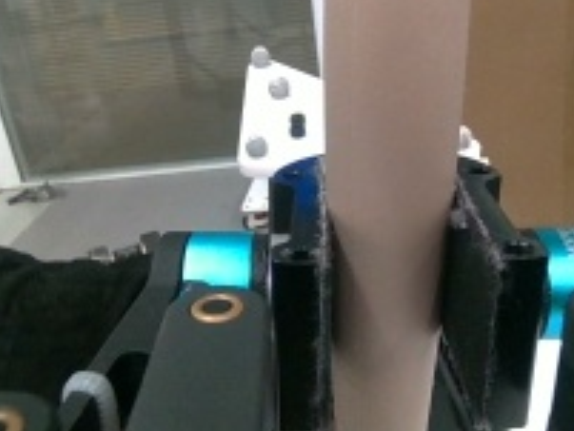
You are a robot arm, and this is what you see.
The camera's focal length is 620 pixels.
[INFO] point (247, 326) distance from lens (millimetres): 66
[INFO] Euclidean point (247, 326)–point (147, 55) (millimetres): 2769
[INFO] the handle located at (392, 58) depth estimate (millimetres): 75
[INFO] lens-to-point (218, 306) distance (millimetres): 71
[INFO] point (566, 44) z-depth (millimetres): 1623
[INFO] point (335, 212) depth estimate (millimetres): 87
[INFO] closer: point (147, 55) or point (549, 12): point (549, 12)
